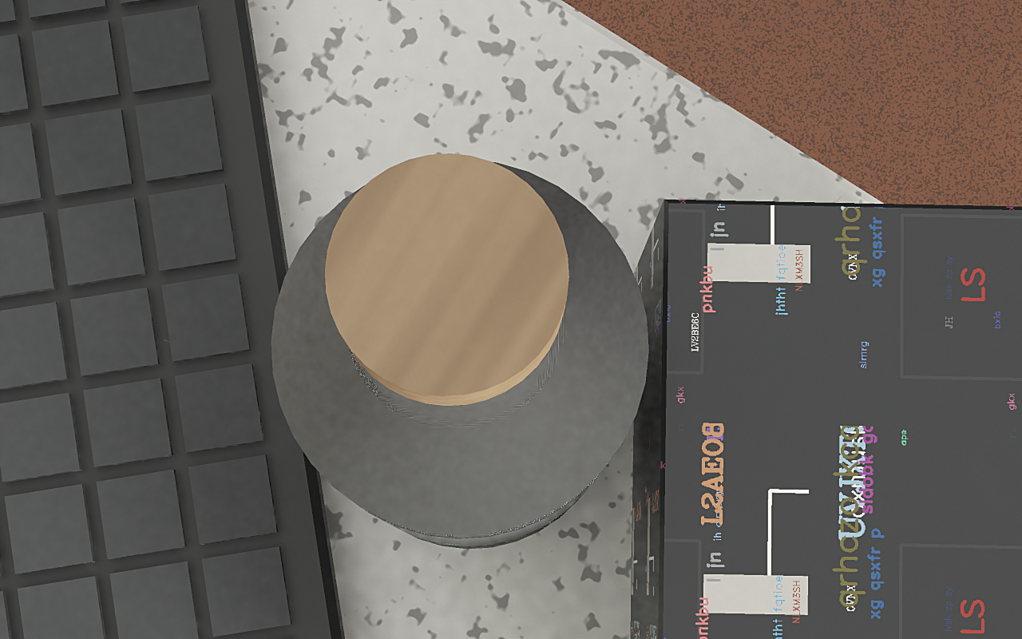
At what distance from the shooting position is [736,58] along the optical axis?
1.29m

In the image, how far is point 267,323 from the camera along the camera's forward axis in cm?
53.3

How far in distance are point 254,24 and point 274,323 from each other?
16.1cm

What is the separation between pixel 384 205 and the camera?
31.6 cm

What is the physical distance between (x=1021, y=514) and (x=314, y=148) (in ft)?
0.60

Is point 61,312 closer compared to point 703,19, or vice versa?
point 61,312

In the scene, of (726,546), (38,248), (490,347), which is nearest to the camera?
(490,347)

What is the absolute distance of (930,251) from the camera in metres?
0.45

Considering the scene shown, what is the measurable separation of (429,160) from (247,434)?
0.22m

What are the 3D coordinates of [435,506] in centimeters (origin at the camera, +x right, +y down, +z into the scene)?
(-1.2, 2.9, 39.4)

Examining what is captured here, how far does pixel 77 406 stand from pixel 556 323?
237 millimetres

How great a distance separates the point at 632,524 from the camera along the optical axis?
538 mm

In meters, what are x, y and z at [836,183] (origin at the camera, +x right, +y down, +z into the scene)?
(0.070, -0.029, 0.550)

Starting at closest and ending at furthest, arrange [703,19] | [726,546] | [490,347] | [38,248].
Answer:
[490,347]
[726,546]
[38,248]
[703,19]

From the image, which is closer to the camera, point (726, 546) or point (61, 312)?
point (726, 546)

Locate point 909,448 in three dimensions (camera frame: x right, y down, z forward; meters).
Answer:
(0.069, 0.022, 0.445)

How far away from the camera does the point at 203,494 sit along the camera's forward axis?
526 mm

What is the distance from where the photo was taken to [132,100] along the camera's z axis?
0.54 metres

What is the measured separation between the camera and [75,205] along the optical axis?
535mm

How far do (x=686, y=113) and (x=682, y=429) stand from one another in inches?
4.88

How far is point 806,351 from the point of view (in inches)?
17.60

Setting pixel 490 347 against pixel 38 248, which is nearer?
pixel 490 347

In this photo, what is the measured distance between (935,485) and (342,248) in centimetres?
16.4
